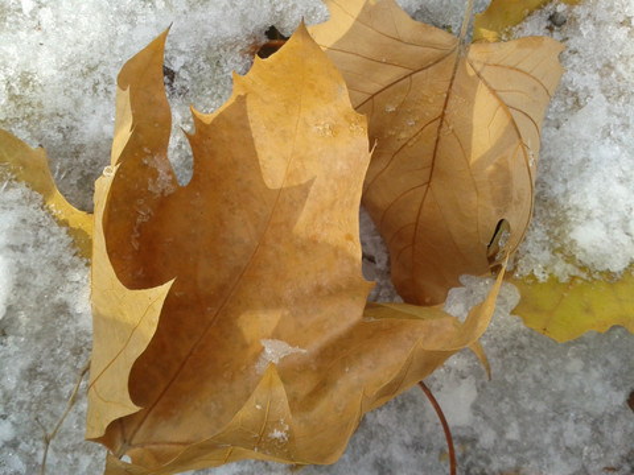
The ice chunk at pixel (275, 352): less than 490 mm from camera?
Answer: Yes
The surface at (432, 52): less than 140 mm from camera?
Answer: No
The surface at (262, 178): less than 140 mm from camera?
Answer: No
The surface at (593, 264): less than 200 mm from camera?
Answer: No
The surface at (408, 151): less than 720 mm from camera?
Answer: Yes
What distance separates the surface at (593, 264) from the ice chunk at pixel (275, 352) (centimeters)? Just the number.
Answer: 11.1
